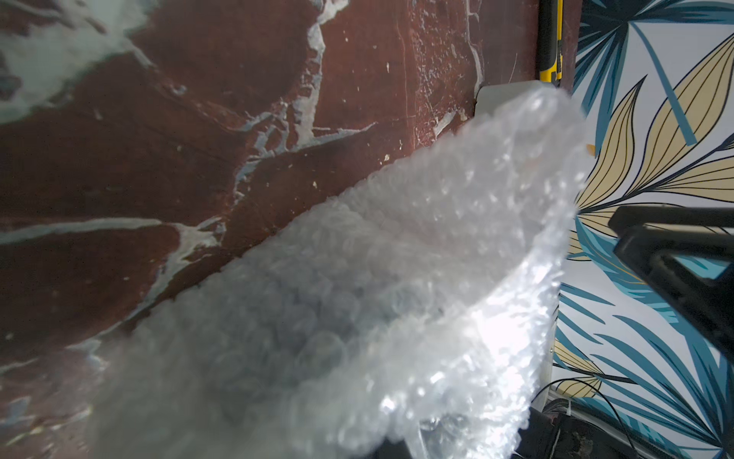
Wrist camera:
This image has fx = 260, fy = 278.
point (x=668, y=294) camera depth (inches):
4.8
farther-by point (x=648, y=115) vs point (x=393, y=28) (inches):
9.7
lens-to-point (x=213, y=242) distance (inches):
4.5
